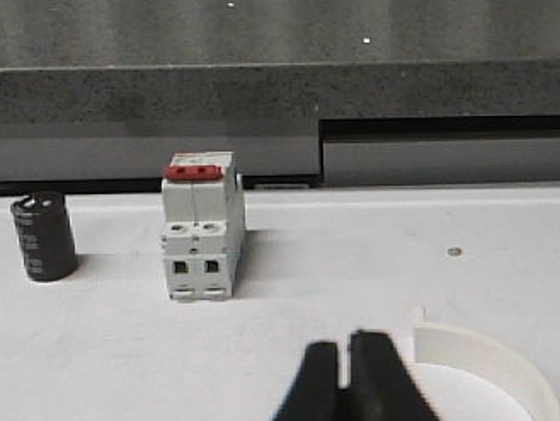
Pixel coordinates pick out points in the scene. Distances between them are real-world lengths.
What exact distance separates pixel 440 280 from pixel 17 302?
242 mm

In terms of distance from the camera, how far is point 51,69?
22.04 inches

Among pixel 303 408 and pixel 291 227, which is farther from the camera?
pixel 291 227

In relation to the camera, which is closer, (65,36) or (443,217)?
(443,217)

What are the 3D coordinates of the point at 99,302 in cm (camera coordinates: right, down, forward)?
(-10.2, 5.2, 49.0)

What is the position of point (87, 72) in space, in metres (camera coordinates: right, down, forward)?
(-0.125, -0.090, 0.555)

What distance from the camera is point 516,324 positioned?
0.442 metres

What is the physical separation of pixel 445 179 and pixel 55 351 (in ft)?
0.942

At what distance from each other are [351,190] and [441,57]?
0.116 metres

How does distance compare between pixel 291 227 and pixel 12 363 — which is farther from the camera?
pixel 291 227

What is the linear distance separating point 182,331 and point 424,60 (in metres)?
0.229

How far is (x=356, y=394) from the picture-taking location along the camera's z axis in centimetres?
9.8

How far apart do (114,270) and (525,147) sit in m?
0.286

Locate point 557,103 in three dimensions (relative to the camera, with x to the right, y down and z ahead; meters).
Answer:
(0.181, -0.070, 0.535)

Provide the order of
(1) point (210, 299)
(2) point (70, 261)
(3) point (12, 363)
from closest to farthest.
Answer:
(3) point (12, 363) → (1) point (210, 299) → (2) point (70, 261)

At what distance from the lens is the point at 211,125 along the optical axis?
57.5 centimetres

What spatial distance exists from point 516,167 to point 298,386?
512 millimetres

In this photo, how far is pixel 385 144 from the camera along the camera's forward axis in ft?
1.900

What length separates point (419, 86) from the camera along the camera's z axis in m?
0.538

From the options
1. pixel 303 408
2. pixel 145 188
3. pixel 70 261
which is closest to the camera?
pixel 303 408

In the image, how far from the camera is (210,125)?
575mm

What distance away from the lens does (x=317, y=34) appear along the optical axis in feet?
1.956

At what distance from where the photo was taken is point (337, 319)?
0.458 metres
